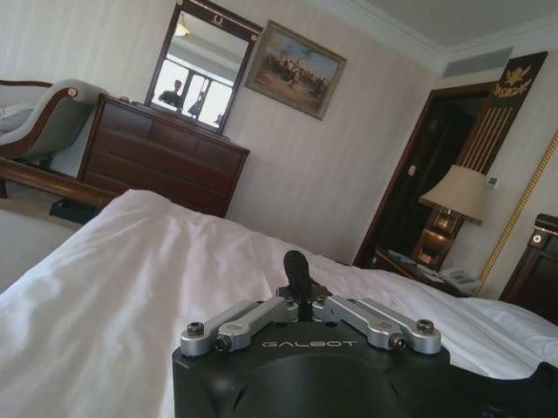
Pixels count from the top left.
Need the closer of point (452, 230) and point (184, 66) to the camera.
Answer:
From the camera's viewpoint, the closer of point (452, 230) and point (184, 66) is point (452, 230).
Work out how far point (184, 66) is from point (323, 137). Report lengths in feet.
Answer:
Taking depth into account, point (184, 66) and point (323, 137) are 4.6 ft apart.
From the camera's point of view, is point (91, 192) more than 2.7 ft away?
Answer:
Yep
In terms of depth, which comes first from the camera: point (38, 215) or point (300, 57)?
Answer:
Of point (300, 57) and point (38, 215), the one nearer the lens is point (38, 215).
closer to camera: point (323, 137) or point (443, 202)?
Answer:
Looking at point (323, 137) and point (443, 202), what sits nearer the lens is point (443, 202).
